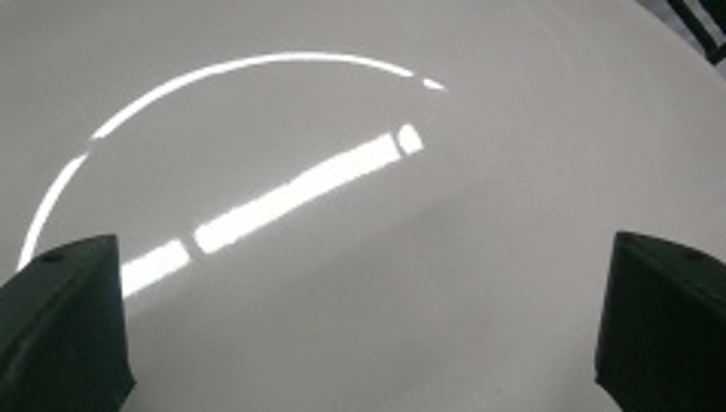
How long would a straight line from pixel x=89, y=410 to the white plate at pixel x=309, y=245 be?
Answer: 2.6 in
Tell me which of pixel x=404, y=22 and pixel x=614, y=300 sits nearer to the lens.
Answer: Pixel x=614, y=300
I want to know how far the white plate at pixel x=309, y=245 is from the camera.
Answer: 5.5 in
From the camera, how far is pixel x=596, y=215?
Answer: 6.1 in
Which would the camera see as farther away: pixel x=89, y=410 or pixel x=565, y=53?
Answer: Pixel x=565, y=53
